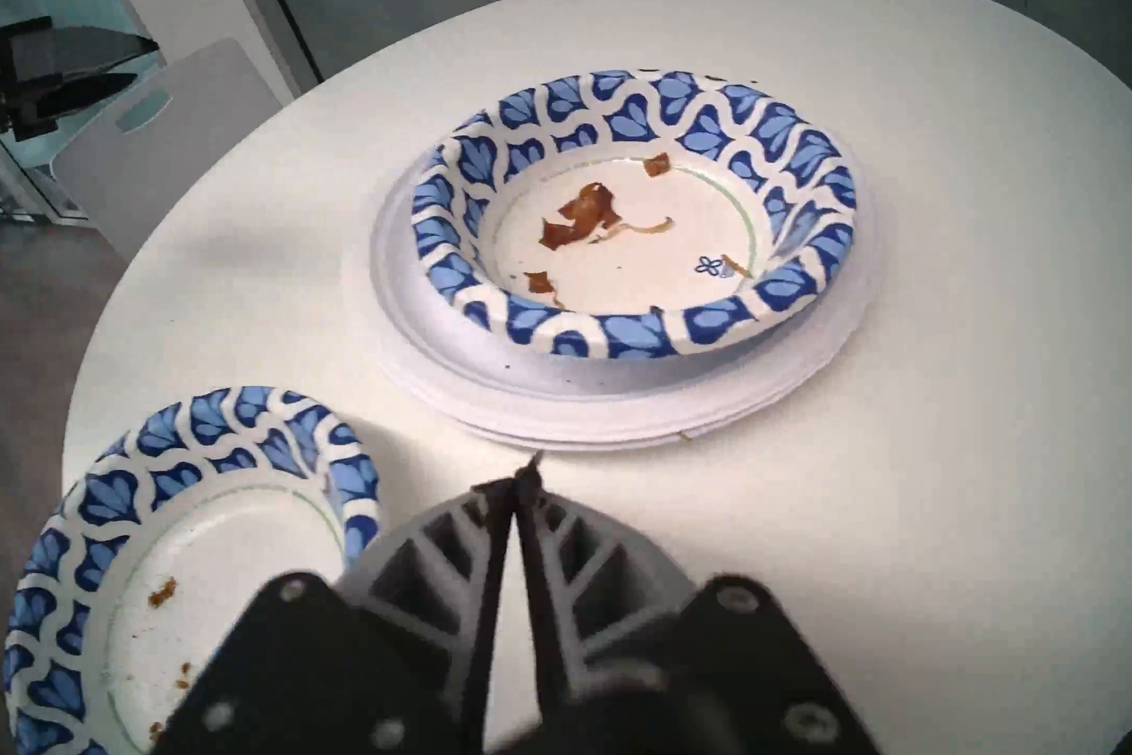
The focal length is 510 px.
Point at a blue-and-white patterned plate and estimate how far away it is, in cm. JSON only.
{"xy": [241, 486], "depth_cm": 22.5}
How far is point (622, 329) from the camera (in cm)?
16.0
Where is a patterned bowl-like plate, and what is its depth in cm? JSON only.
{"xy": [605, 214], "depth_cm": 25.5}
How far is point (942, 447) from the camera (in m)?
0.163
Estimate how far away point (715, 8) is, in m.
0.475
